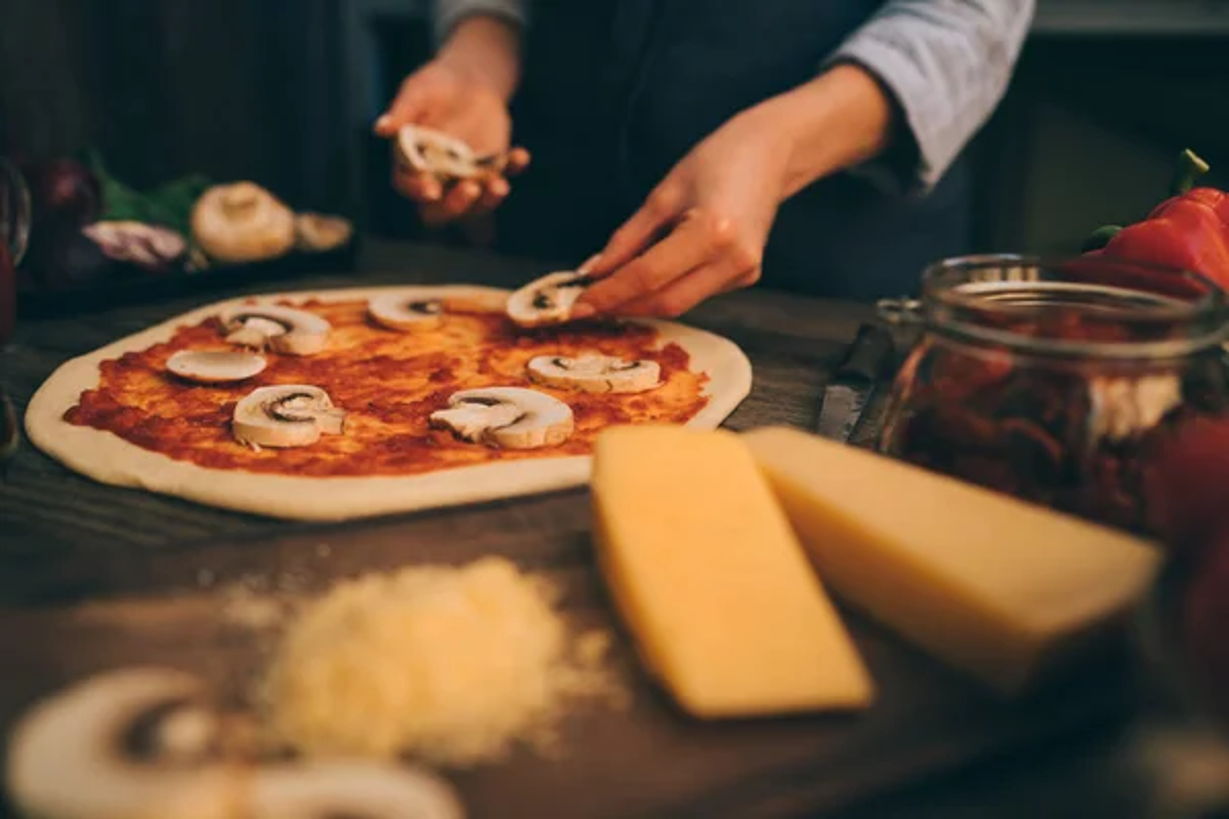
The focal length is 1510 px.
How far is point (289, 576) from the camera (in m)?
0.486
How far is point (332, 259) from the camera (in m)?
0.921
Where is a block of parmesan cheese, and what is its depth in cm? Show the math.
Location: (953, 559)
Edge pixels: (744, 437), (1117, 625)
Span in the image = √((1117 − 744)² + (625 − 437)²) = 418 px
True span ≈ 12.5 cm
Distance from the camera = focal length × true span ÷ span in the image = 1510 × 12.5 ÷ 418 = 45.2 cm
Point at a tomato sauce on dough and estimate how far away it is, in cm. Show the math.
Location: (379, 394)
Edge pixels: (66, 412), (705, 375)
Span in the image = √((705 − 66)² + (412 − 375)²) = 640 px
True span ≈ 28.7 cm
Distance from the camera = focal length × true span ÷ span in the image = 1510 × 28.7 ÷ 640 = 67.7 cm
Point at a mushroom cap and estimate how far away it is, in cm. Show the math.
Location: (506, 416)
Edge pixels: (433, 412), (572, 422)
Span in the image = √((572 − 433)² + (422 − 412)²) = 139 px
True span ≈ 5.8 cm
Distance from the camera = focal length × true span ÷ span in the image = 1510 × 5.8 ÷ 139 = 63.0 cm
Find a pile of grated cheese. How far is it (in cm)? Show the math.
Location: (429, 668)
Edge pixels: (265, 684), (605, 648)
Span in the image = √((605 − 265)² + (684 − 648)²) = 342 px
True span ≈ 9.7 cm
Distance from the camera = focal length × true span ÷ span in the image = 1510 × 9.7 ÷ 342 = 42.8 cm
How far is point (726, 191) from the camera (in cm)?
72.8
